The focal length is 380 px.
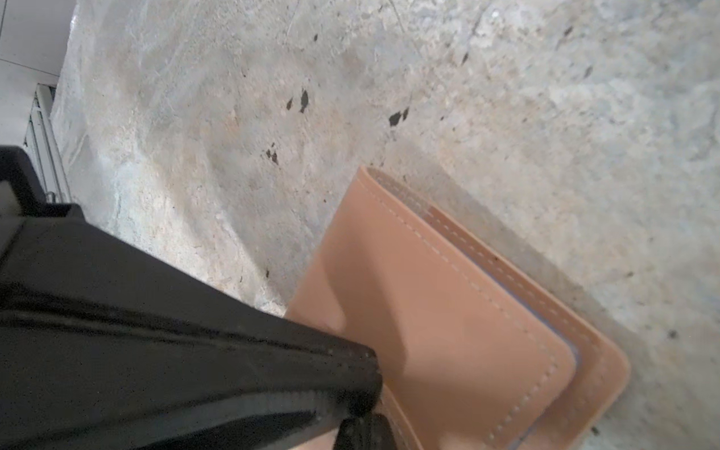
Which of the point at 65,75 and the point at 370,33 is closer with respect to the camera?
the point at 370,33

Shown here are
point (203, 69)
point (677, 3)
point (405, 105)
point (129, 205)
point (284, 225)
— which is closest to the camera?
point (677, 3)

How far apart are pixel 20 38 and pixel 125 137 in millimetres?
281

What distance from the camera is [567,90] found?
0.091 meters

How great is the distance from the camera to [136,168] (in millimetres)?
257

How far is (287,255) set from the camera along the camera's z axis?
153 millimetres

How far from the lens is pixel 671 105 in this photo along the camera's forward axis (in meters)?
0.078

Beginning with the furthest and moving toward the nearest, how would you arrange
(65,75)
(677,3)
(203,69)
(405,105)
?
(65,75), (203,69), (405,105), (677,3)

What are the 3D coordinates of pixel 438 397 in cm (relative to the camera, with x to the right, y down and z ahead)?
(1.9, 3.9, 9.2)

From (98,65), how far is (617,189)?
0.382 meters

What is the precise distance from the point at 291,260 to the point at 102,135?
248mm

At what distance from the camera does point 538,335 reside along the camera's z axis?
3.16 inches

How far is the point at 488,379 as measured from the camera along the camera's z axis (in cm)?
8.5

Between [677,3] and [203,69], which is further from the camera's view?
[203,69]

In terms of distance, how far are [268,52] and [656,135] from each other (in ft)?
0.480

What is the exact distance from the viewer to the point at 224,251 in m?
0.183

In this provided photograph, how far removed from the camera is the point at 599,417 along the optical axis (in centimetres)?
8.0

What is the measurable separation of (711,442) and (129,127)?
318mm

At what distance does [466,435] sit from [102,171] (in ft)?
1.051

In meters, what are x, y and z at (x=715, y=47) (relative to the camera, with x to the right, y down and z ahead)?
(0.070, -0.033, 0.074)

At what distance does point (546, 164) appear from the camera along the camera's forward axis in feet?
0.305

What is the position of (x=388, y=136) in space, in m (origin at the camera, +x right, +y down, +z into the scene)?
(0.009, -0.027, 0.124)

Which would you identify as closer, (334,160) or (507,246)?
(507,246)
